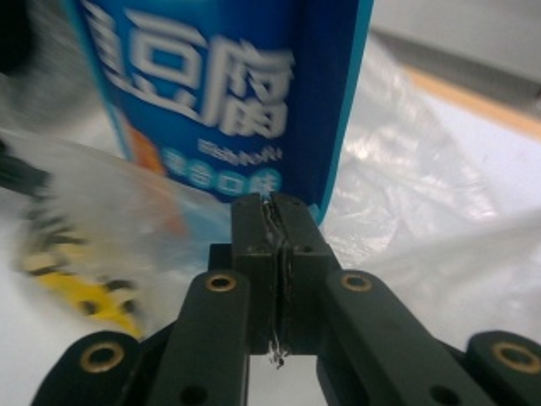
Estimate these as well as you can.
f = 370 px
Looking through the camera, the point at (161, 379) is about 4.8 cm away.
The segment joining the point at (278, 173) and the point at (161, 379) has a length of 12.3 cm.
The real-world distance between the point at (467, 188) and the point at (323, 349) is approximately 27.5 cm.
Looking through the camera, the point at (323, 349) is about 7.3 cm away.
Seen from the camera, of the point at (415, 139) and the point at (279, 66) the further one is the point at (415, 139).
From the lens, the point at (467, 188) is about 30.4 cm away.
